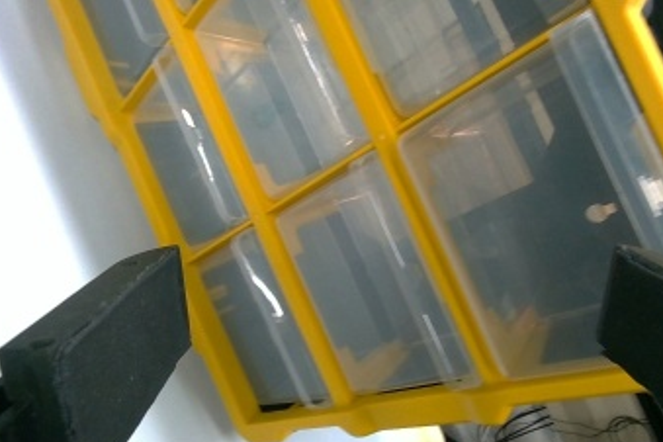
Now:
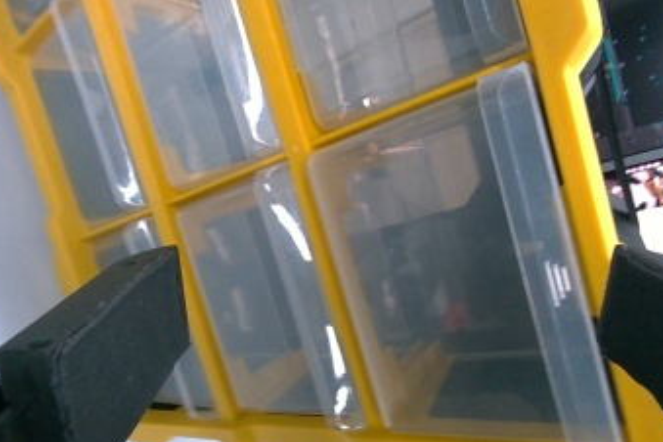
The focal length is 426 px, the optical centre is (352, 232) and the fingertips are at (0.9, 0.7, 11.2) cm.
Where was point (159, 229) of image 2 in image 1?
[261, 238]
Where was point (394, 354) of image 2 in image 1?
[497, 315]
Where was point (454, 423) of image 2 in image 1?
[567, 364]
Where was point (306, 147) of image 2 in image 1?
[391, 134]
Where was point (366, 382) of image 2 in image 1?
[478, 342]
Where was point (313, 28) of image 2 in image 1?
[382, 35]
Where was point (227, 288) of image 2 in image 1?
[327, 285]
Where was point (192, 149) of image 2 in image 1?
[277, 166]
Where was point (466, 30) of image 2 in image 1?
[526, 2]
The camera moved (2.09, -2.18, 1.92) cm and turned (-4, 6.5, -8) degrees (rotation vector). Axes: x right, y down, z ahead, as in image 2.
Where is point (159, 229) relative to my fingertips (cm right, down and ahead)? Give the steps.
In image 1: (261, 238)
Lens distortion: small
Corrected for the turn = (261, 238) rotated by (4, -6.5, 8) degrees = (211, 191)
Shift in x = 211 - 159 = 52 px
Pixels from centre = 211 - 352 = -141 px
Depth = (focal length * move right - pixels from centre * move ahead) / shift = (426 * 2.09 - (-141) * 1.92) / 52 = (890.34 - (-270.72)) / 52 = 1161.06 / 52 = 22.3 cm
Right of the camera = (x - centre x) * depth / focal length = (159 - 352) * 22.3 / 426 = -10.1 cm
Down from the camera = (y - centre y) * depth / focal length = (229 - 232) * 22.3 / 426 = -0.2 cm
Offset = (right, down, depth) - fingertips = (-10.1, -0.2, 22.3) - (0.9, 0.7, 11.2) = (-11.0, -0.9, 11.1) cm
If I closed now, would that point be between the fingertips? no
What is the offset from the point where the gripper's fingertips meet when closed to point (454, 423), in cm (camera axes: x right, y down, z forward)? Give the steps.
In image 1: (567, 364)
Lens distortion: small
Corrected for the turn = (567, 364) rotated by (4, -6.5, 8) degrees = (489, 350)
Shift in y = 350 - 423 = -73 px
Pixels from centre = 350 - 232 = 118 px
Depth = (focal length * move down - pixels from centre * move ahead) / shift = (426 * (-2.18) - 118 * 1.92) / (-73) = (-928.68 - 226.56) / (-73) = -1155.24 / (-73) = 15.8 cm
Right of the camera = (x - centre x) * depth / focal length = (454 - 352) * 15.8 / 426 = 3.8 cm
Down from the camera = (y - centre y) * depth / focal length = (423 - 232) * 15.8 / 426 = 7.1 cm
Offset = (right, down, depth) - fingertips = (3.8, 7.1, 15.8) - (0.9, 0.7, 11.2) = (2.9, 6.4, 4.6) cm
If I closed now, would that point be between the fingertips? no
